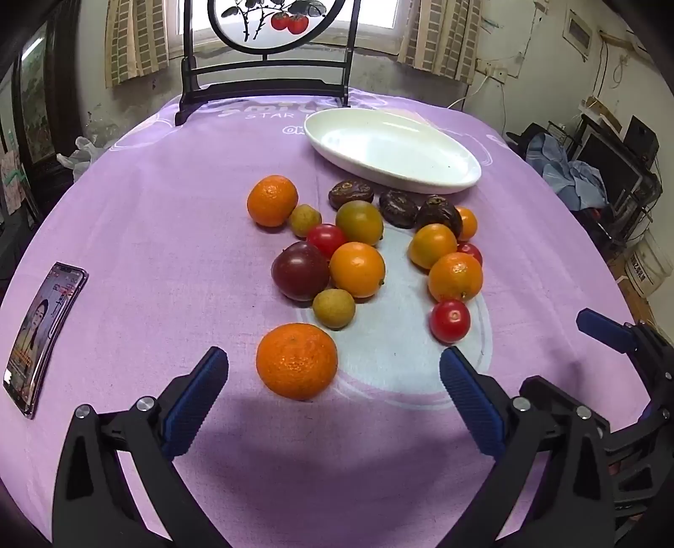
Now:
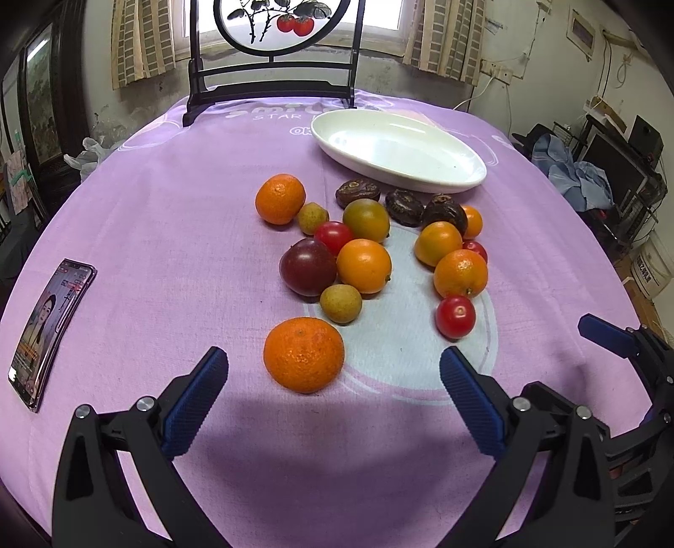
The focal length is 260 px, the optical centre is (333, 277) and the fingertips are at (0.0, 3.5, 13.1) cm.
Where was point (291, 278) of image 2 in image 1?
[283, 283]
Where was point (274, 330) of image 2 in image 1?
[266, 336]
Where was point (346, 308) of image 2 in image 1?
[338, 313]
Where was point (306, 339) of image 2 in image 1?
[298, 346]
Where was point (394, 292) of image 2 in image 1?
[387, 296]
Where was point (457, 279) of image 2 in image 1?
[451, 283]
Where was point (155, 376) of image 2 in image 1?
[147, 382]
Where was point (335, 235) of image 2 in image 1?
[328, 238]
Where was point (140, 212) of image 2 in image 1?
[131, 214]
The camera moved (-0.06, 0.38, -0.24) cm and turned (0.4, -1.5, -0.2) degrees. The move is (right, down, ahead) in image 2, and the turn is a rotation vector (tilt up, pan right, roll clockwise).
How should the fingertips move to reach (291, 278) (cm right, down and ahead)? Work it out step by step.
Same point in image 1: (283, 283)
Lens distortion: small
Without the rotation = (283, 283) rotated by (-0.4, 1.5, 0.2) degrees = (290, 285)
Parallax in y = 285 - 278 = 7 px, too small to triangulate
Depth by eye ~ 16.4 cm
Right of the camera = (x - centre x) * depth / focal length = (291 - 333) * 16.4 / 260 = -2.6 cm
Down from the camera = (y - centre y) * depth / focal length = (278 - 277) * 16.4 / 260 = 0.1 cm
Offset = (right, down, depth) - fingertips = (-2.6, 0.1, 16.4) - (0.0, 3.5, 13.1) = (-2.6, -3.4, 3.3) cm
Would the fingertips close on that exact spot? no
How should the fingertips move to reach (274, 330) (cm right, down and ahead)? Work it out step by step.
Same point in image 1: (266, 336)
Lens distortion: small
Without the rotation = (266, 336) rotated by (-0.4, 1.5, 0.2) degrees = (273, 337)
Parallax in y = 337 - 330 = 7 px, too small to triangulate
Depth by eye ~ 13.6 cm
Right of the camera = (x - centre x) * depth / focal length = (274 - 333) * 13.6 / 260 = -3.1 cm
Down from the camera = (y - centre y) * depth / focal length = (330 - 277) * 13.6 / 260 = 2.8 cm
Offset = (right, down, depth) - fingertips = (-3.1, 2.8, 13.6) - (0.0, 3.5, 13.1) = (-3.1, -0.7, 0.5) cm
Would the fingertips close on that exact spot? maybe
